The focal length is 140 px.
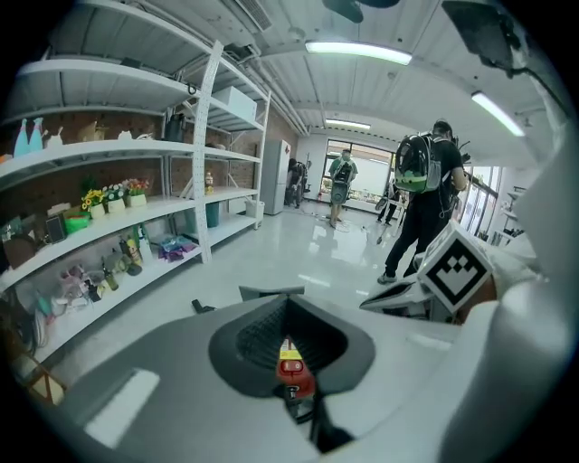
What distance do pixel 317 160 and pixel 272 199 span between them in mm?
3196

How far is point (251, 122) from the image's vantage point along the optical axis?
1202 millimetres

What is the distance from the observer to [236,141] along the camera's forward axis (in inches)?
73.75

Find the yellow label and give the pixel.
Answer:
(288, 350)

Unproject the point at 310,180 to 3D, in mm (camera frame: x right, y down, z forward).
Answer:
(806, -1991, 4983)

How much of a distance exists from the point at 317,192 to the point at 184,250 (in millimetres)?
4871

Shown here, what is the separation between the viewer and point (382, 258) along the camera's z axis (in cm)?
167.1

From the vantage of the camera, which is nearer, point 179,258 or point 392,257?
point 179,258

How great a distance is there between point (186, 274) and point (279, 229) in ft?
4.66

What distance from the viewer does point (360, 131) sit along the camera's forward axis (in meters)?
3.75

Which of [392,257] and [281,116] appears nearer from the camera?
[392,257]

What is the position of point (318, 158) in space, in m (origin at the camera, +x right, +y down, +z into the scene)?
(1.080, -2.729, 4.628)

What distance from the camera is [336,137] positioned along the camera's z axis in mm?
4160

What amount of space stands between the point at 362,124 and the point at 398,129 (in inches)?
46.34

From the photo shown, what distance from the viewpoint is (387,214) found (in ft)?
11.03

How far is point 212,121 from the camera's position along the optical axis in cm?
116.0

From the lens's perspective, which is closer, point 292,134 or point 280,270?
point 280,270

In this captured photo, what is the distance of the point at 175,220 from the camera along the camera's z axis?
4.034ft
